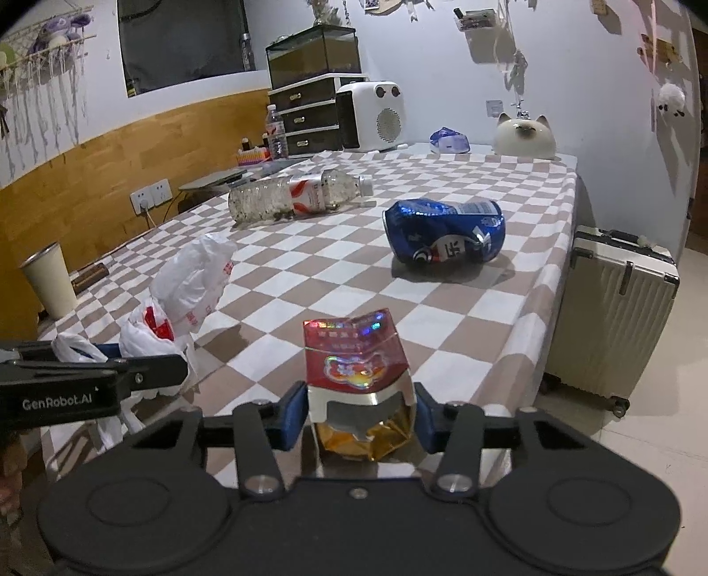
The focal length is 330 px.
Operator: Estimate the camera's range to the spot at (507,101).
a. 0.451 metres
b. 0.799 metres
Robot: b.
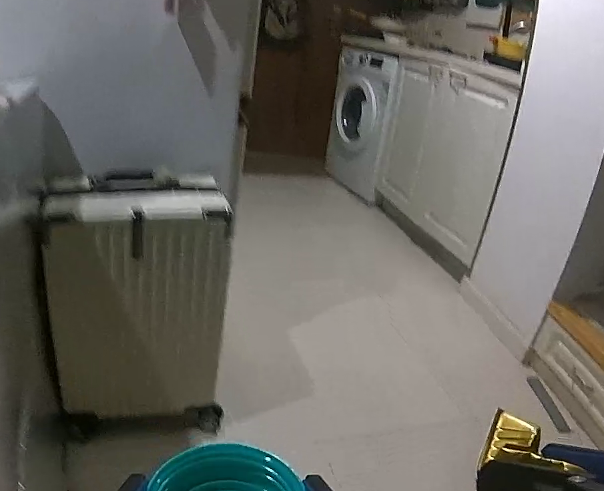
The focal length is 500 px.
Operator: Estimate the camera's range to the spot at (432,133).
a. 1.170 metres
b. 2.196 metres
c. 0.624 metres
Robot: b.
